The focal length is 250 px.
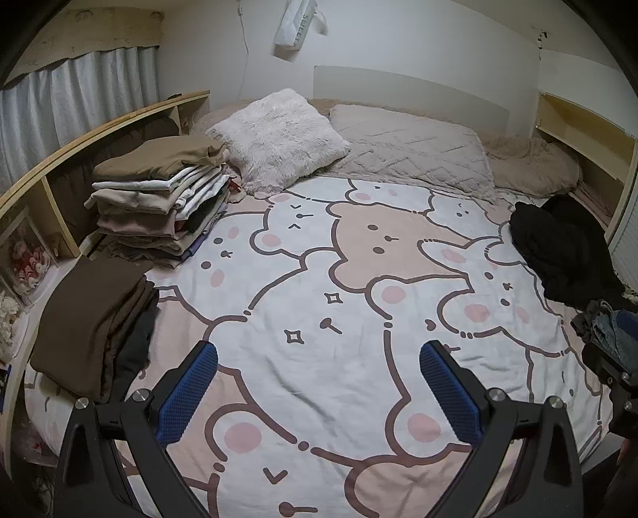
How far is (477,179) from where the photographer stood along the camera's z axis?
2.431 feet

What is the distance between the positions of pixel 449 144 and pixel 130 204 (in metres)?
1.052

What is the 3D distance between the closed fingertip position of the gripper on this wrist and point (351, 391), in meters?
0.222

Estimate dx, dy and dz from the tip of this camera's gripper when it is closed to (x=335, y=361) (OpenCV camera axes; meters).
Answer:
(0.027, 0.093, 0.211)

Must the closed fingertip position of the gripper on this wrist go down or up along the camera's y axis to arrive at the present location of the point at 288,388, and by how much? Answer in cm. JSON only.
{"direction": "down", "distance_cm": 12.1}

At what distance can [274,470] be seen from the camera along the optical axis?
8.79 inches

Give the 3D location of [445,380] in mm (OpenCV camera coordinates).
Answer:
(54, 45, 86)

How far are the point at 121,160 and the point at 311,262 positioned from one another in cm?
53.8

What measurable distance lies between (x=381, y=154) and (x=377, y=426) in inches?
32.09

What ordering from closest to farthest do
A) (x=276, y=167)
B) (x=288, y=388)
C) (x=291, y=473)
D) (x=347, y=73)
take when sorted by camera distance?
1. (x=291, y=473)
2. (x=288, y=388)
3. (x=276, y=167)
4. (x=347, y=73)

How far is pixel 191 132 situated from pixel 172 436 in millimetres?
1003

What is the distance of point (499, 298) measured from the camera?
1.376 ft

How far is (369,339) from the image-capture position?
1.211ft

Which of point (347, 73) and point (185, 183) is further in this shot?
point (347, 73)

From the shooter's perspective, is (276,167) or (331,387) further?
(276,167)

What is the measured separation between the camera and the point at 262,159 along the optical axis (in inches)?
26.24

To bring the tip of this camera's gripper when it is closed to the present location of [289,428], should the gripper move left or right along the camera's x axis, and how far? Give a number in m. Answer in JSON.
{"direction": "left", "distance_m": 0.035}

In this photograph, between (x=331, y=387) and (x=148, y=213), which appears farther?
(x=148, y=213)

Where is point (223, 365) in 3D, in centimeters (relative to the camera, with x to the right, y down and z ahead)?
(-13.8, 13.5, 32.6)

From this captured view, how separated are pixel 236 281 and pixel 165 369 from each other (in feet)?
0.712

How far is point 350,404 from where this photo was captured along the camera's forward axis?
11.53 inches

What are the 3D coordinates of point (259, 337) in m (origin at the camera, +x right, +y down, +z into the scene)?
(-0.089, 0.099, 0.369)

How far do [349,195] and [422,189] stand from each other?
274mm

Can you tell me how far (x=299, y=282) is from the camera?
0.458m

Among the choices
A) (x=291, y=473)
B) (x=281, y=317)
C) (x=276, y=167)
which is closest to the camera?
(x=291, y=473)

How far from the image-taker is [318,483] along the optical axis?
215 millimetres

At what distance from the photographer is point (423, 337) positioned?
36.7 centimetres
